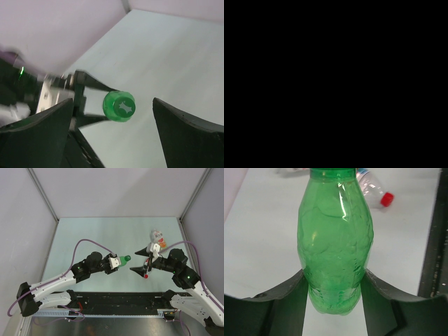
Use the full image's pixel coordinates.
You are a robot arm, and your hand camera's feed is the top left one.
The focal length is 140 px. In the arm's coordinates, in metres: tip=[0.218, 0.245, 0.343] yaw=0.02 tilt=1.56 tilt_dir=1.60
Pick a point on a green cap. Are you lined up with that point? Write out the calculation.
Green cap: pixel (119, 106)
Spot straight below the gripper: (159, 156)
Gap right in the picture ≈ -0.011 m
Gap up in the picture ≈ 0.018 m
Picture right, in the arm's axes = (cos(yaw), sin(yaw)) = (cos(0.02), sin(0.02)) = (1.000, 0.020)
Picture up, in the arm's axes = (-sin(yaw), cos(yaw)) = (-0.020, 1.000)
Move = gap right · picture right + gap up · picture up = -0.011 · (1.000, 0.020) + 0.018 · (-0.020, 1.000) = (-0.011, 0.018) m
New position = tip + move = (0.218, 0.245) + (-0.011, 0.018) = (0.207, 0.263) m
Distance to move = √((-0.011)² + 0.018²) = 0.021 m
Lined up (within 0.02 m)? 0.021 ≥ 0.02, so no
